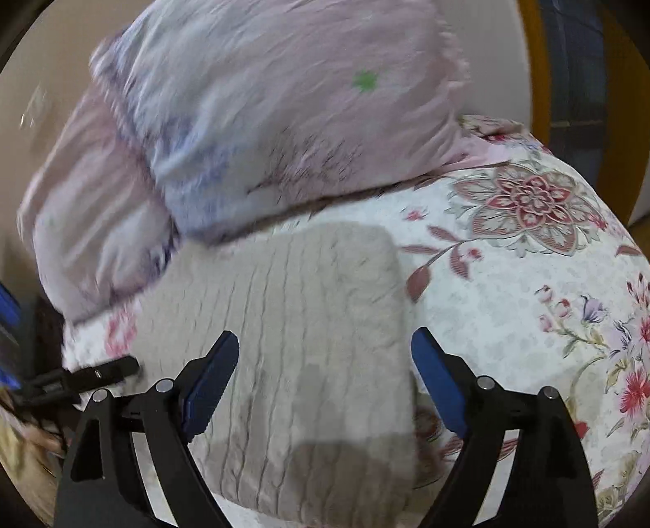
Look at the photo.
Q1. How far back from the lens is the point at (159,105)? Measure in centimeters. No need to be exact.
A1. about 21 cm

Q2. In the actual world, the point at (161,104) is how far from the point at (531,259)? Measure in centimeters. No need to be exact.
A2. about 42 cm

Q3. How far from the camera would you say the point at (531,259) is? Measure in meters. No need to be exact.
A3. about 0.17 m

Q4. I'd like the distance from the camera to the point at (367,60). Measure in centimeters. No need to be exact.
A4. about 18 cm

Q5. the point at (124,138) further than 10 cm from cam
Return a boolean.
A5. true

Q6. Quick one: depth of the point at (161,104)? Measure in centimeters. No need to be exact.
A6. about 21 cm

